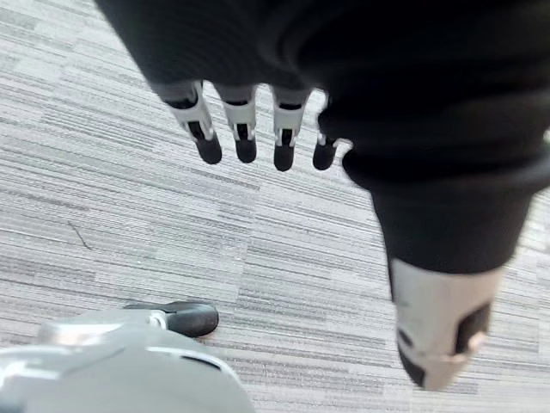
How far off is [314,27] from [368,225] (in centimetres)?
66.2

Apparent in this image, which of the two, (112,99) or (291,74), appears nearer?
(291,74)

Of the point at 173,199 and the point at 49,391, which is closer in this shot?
the point at 49,391

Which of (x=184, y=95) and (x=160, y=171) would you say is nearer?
(x=184, y=95)

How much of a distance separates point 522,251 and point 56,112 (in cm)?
127.0

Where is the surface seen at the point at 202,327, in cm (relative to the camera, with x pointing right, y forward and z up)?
(-15.2, 49.7, -21.4)

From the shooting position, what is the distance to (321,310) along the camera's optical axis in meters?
0.61

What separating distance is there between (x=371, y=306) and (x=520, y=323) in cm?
48.5

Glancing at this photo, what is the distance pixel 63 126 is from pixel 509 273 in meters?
1.20

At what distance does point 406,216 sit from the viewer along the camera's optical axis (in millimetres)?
66

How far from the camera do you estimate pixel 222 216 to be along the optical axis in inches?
23.15

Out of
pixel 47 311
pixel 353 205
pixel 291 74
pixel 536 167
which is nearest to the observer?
pixel 536 167

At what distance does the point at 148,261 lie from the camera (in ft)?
1.76

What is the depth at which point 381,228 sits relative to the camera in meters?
0.08

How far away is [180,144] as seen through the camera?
602mm

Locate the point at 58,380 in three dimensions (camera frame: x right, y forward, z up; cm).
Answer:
(-17.9, 20.6, -13.2)

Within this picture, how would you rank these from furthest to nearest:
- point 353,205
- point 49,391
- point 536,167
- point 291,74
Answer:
point 353,205 → point 49,391 → point 291,74 → point 536,167

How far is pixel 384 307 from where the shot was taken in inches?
25.43

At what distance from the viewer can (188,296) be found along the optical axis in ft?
1.79

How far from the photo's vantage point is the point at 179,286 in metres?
0.54

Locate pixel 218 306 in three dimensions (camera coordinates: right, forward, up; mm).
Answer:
(-135, 555, -196)

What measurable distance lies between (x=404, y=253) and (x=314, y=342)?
0.59m

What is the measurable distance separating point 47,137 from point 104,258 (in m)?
0.28
